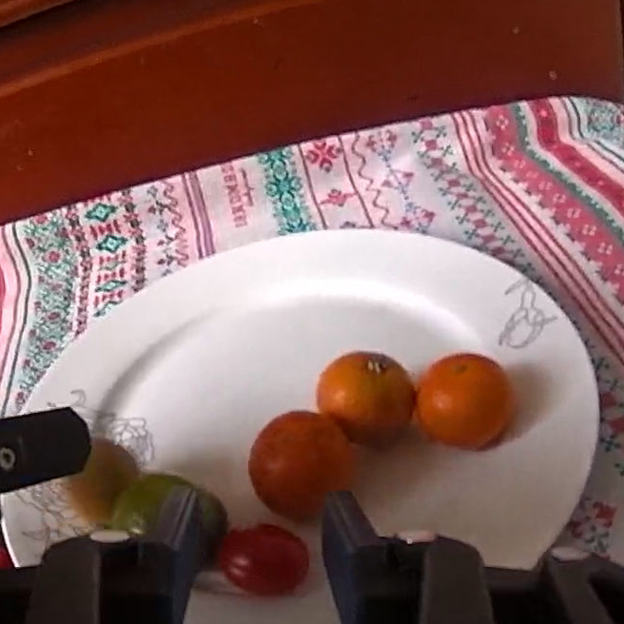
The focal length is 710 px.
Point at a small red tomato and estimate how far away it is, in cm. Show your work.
Position in the image: (261, 560)
Edges: (260, 598), (268, 524)
Apparent span = √((268 − 260)² + (598 − 524)²) = 74 px
Real span ≈ 2.1 cm
Depth = focal length × real span / apparent span = 710 × 2.1 / 74 = 20.1 cm
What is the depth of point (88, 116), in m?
0.340
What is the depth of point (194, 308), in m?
0.302
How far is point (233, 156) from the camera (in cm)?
36.3
